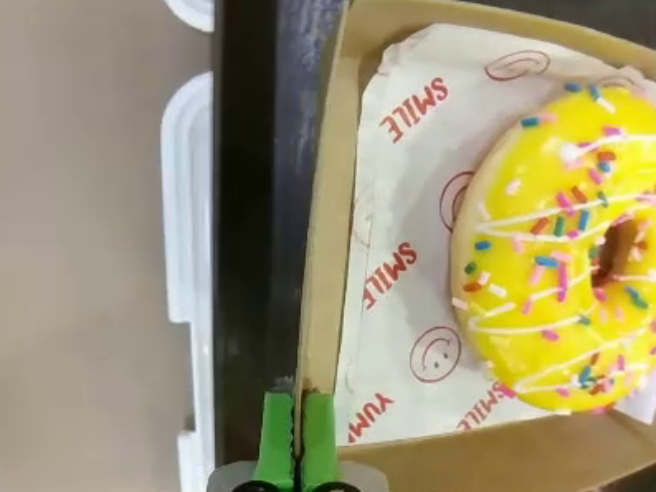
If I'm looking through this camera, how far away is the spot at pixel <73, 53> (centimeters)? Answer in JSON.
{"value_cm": 40.2}
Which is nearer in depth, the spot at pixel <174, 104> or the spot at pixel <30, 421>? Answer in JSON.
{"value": "spot at pixel <174, 104>"}
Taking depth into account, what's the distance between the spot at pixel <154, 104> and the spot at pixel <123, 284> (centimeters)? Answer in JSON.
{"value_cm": 14.2}
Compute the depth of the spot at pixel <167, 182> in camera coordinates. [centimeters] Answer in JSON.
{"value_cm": 40.1}
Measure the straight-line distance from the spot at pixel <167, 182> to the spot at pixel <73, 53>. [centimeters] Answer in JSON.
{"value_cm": 12.6}
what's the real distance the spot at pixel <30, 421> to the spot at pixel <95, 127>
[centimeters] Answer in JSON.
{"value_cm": 27.4}
